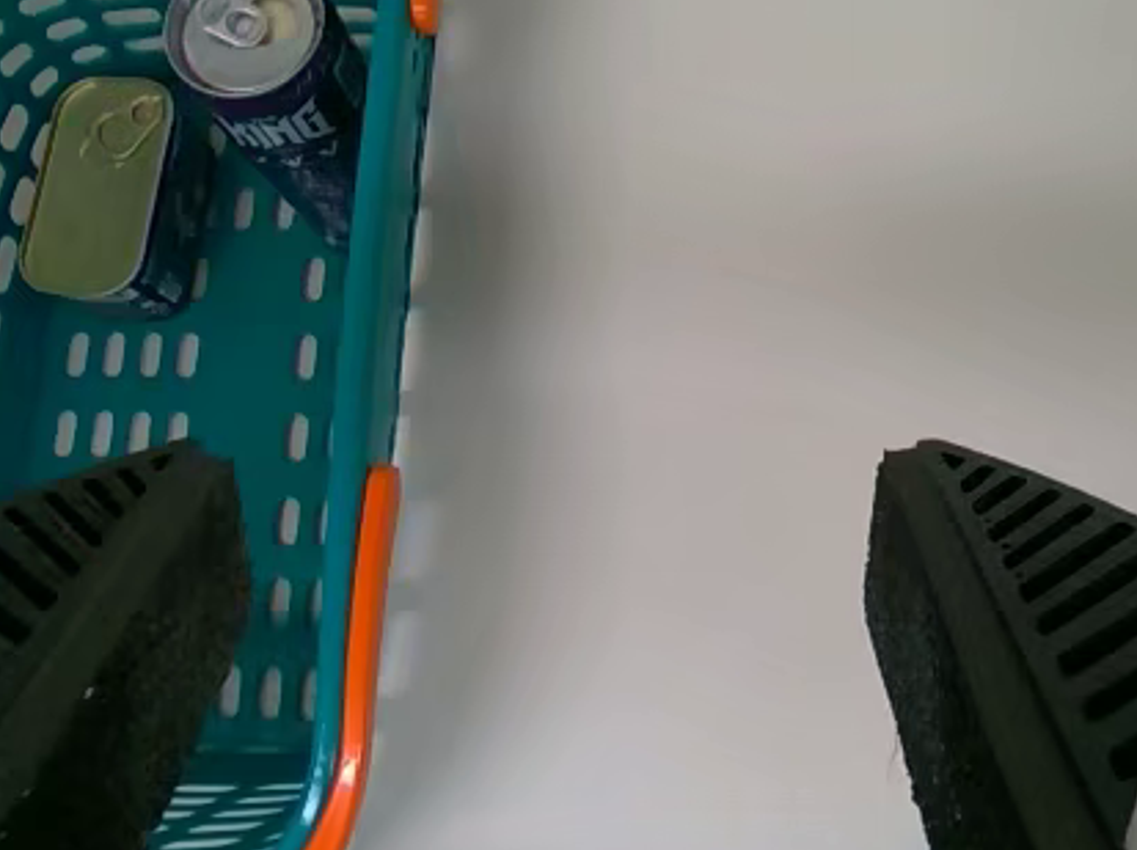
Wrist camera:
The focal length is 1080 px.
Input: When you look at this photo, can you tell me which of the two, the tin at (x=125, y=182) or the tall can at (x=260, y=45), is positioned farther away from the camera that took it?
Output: The tin.
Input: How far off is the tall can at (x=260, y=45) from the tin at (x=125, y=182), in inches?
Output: Approximately 5.6 in.
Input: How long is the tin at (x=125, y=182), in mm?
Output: Approximately 101 mm.
